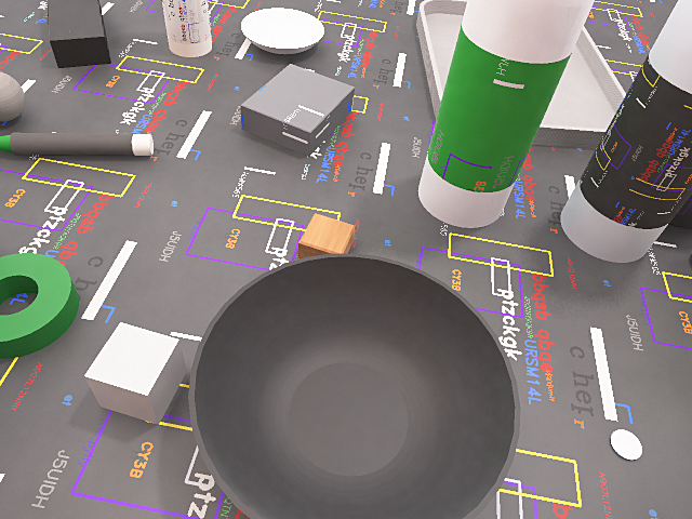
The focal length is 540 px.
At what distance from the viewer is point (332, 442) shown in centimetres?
32.2

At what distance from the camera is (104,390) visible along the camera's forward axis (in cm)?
30.6

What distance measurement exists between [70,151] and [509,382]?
39.1 centimetres

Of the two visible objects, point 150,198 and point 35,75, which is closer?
point 150,198

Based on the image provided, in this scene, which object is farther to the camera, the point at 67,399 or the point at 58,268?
the point at 58,268

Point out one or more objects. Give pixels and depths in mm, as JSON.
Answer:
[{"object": "box", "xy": [77, 32], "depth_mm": 540}, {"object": "bowl", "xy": [282, 30], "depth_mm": 637}, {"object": "coin", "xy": [625, 444], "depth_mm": 341}, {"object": "marker", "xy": [77, 144], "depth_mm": 455}]

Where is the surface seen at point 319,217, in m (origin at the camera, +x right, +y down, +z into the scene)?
(-0.020, -0.032, 0.420)

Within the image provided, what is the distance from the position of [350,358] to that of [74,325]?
0.604 feet

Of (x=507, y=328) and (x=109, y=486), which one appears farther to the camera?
(x=507, y=328)

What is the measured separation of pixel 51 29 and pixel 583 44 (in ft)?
1.97

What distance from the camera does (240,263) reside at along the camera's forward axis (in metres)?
0.41

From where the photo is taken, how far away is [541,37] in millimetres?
331

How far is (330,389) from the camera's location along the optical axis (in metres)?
0.34

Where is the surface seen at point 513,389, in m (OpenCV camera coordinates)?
(0.092, 0.072, 0.301)

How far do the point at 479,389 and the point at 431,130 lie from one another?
0.30 m

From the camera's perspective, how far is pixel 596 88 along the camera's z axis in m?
0.62

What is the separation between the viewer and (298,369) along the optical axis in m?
0.35

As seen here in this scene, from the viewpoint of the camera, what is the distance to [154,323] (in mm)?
367
